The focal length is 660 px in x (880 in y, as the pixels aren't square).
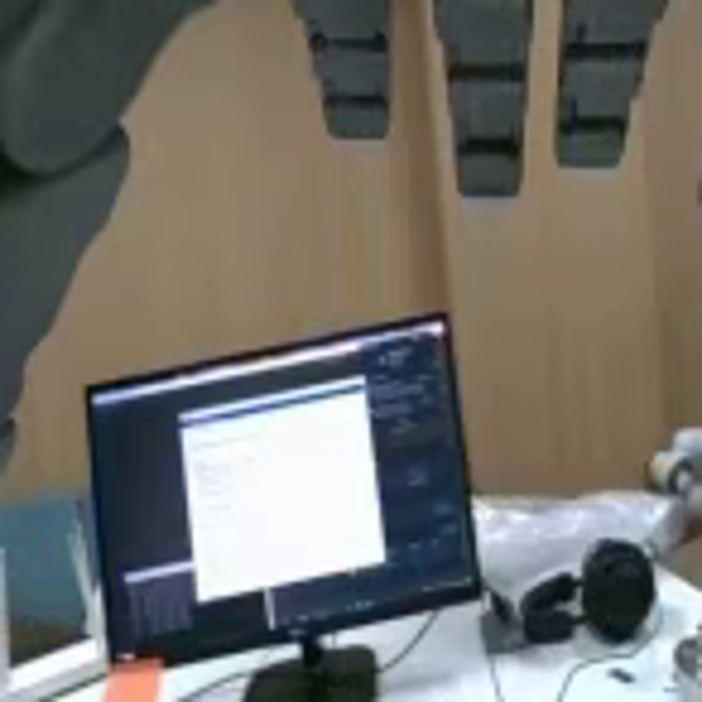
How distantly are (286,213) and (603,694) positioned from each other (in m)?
2.098

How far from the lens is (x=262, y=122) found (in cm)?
268.7

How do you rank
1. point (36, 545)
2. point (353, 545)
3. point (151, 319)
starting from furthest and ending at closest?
point (151, 319) > point (36, 545) > point (353, 545)

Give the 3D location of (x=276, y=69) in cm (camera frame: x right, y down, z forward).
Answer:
(-28.8, -83.9, 269.0)

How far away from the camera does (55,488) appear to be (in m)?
2.617

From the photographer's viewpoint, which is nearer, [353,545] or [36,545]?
[353,545]

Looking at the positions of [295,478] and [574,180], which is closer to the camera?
[295,478]

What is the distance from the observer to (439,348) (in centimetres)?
98.6

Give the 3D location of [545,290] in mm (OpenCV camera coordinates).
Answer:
(774, -181, 2562)

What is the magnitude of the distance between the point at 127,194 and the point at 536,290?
1.604m

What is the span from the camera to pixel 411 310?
272.0 cm

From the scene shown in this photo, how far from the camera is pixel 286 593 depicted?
0.968 metres

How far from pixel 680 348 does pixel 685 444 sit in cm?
51.1

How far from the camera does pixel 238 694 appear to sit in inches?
40.78

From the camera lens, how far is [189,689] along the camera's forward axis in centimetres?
108.2

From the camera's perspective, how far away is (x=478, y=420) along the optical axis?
100.90 inches

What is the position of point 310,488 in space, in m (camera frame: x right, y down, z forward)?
(-0.058, 0.152, 0.981)

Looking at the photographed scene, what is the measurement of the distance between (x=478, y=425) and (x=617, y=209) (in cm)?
87.1

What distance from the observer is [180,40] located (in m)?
2.657

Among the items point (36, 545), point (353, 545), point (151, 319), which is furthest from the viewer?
point (151, 319)

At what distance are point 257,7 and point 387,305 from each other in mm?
1017

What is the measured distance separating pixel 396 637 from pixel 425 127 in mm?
1964
